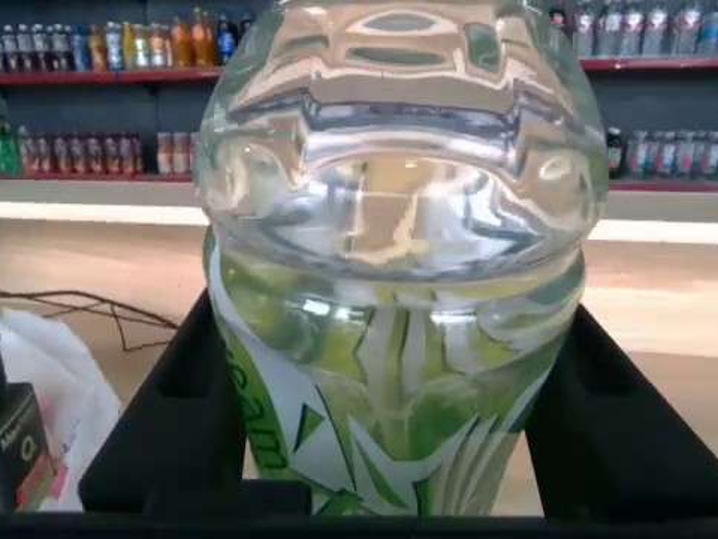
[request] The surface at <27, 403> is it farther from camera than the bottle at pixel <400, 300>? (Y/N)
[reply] Y
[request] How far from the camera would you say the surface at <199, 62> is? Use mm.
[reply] approx. 1737mm
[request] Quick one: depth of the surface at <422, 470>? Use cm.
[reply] approx. 8.2cm
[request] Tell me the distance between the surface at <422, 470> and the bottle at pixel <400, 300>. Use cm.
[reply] approx. 3.2cm
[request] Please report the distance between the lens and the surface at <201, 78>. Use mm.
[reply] approx. 1766mm
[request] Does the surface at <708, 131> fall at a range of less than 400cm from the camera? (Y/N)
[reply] Y
